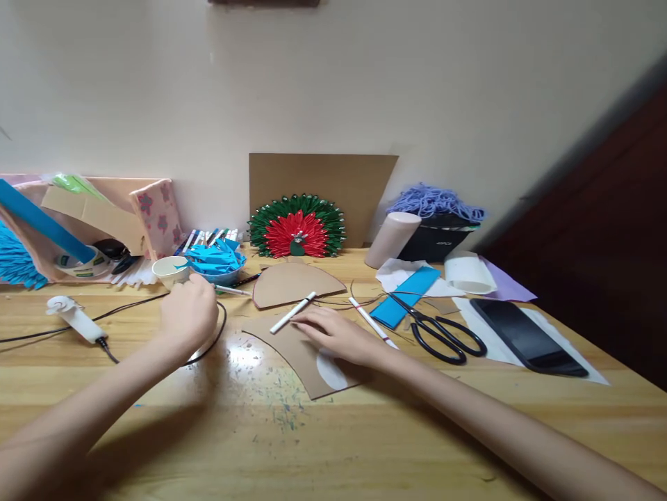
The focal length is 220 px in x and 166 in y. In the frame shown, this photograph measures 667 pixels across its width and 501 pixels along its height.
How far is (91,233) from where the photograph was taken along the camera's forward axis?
1.282 feet

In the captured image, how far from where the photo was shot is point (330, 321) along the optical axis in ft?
1.07

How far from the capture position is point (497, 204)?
0.80 m

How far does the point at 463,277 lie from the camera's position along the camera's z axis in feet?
1.93

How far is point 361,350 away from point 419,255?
1.933 ft

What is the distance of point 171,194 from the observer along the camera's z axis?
408 mm

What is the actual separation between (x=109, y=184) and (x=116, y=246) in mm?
191

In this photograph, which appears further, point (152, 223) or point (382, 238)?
point (382, 238)

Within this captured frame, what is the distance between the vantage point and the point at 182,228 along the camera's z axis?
19.50 inches

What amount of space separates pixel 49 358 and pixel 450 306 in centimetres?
69.2

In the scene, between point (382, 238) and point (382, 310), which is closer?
point (382, 310)

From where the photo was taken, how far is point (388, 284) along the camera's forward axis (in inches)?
21.14

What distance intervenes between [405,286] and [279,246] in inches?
11.69

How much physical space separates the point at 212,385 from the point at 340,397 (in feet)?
0.55

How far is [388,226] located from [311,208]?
0.17m

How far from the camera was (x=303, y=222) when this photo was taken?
53.5 cm

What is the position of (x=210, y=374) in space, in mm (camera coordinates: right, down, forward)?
(-165, 229, 273)

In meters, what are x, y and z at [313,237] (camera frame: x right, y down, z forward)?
(-0.050, -0.043, 0.558)

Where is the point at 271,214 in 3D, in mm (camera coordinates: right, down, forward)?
(-145, -115, 507)

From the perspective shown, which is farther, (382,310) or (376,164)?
(376,164)

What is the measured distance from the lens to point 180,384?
24.8cm
